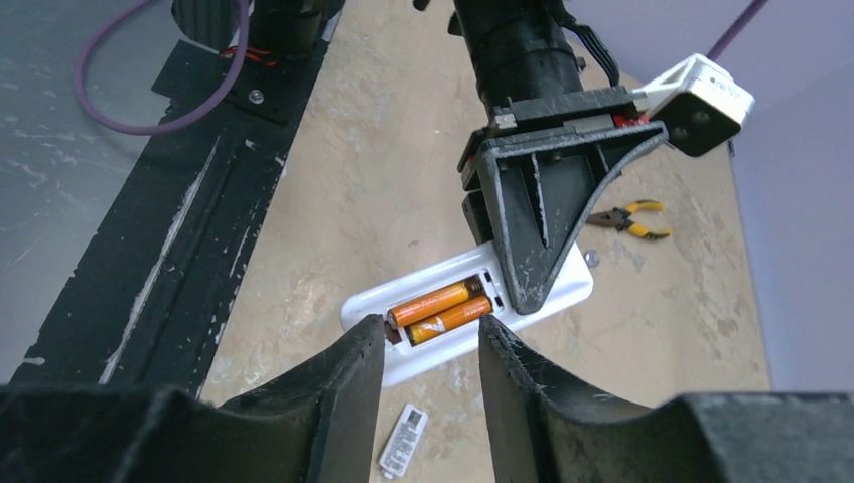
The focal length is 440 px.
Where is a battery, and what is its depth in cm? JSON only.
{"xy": [466, 312], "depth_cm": 21.8}
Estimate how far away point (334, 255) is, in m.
0.41
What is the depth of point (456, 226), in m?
0.47
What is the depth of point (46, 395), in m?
0.03
